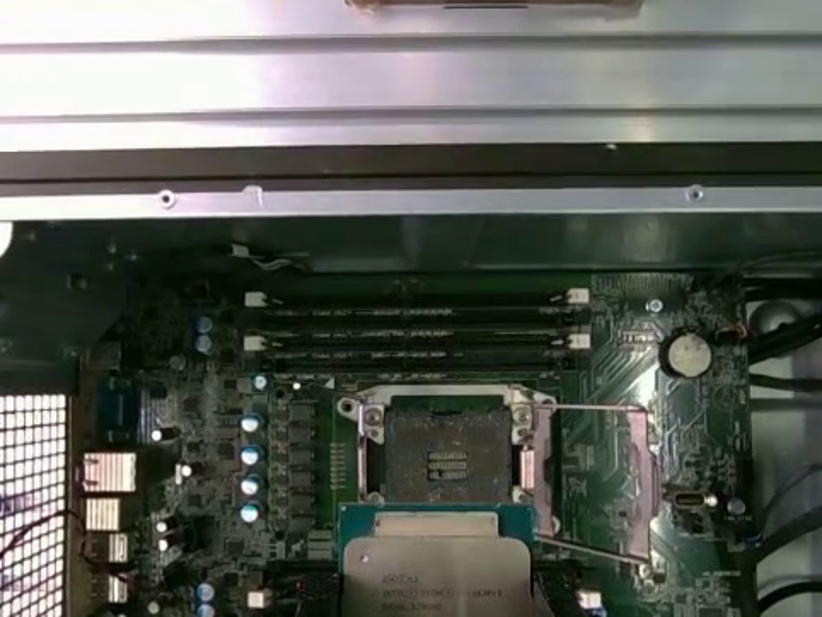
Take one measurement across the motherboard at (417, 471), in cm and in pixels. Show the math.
Actual span ≈ 30.0 cm
Endpoints: (85, 468), (750, 475)
Span in the image = √((750 - 85)² + (475 - 468)²) = 665 px
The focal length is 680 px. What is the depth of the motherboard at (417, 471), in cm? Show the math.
Depth = focal length × actual span / span in the image = 680 × 30.0 / 665 = 30.7 cm
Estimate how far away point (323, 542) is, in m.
0.317
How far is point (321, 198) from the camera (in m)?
0.176
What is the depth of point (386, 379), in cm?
32.1
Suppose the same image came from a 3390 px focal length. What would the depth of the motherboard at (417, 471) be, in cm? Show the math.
Depth = focal length × actual span / span in the image = 3390 × 30.0 / 665 = 152.9 cm
